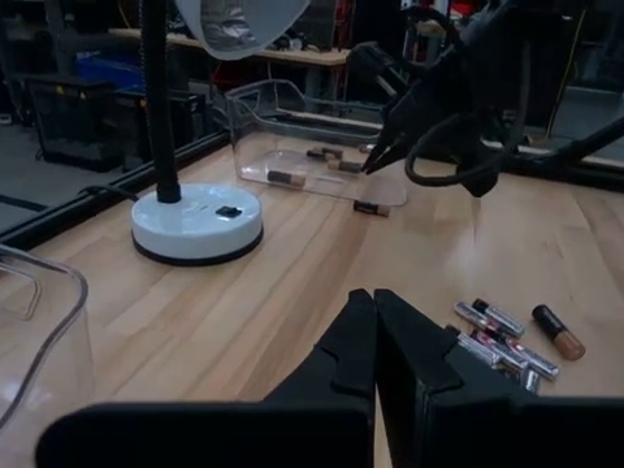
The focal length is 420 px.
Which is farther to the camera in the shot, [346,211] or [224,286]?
[346,211]

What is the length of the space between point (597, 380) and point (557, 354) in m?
0.030

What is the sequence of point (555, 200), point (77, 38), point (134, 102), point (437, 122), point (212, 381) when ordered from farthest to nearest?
1. point (77, 38)
2. point (134, 102)
3. point (555, 200)
4. point (437, 122)
5. point (212, 381)

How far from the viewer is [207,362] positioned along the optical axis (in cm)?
28.4

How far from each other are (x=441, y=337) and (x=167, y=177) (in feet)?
1.274

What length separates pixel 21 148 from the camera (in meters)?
3.027

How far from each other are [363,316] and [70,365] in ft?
0.800

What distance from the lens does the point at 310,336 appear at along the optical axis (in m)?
0.311

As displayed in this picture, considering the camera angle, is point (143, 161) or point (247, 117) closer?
point (247, 117)

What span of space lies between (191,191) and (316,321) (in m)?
0.215

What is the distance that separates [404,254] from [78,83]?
272.2cm

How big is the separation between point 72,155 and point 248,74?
142.3 cm

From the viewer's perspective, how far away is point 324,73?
2.878 m

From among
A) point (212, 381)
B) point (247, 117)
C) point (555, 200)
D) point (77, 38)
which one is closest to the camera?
point (212, 381)

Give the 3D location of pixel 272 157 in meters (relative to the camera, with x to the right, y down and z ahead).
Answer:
(-0.051, -0.098, 0.546)

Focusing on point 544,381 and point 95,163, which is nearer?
point 544,381

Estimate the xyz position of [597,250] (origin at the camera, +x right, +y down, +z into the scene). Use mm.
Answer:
(319, 18, 455)

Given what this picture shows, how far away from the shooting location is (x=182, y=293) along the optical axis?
0.349 metres

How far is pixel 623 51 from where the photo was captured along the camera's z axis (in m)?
3.834

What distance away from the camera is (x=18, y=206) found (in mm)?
2272

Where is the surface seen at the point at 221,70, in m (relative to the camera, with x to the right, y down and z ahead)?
(-0.742, -1.345, 3.502)

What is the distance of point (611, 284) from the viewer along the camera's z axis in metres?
0.395

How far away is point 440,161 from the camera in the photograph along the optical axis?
0.680m
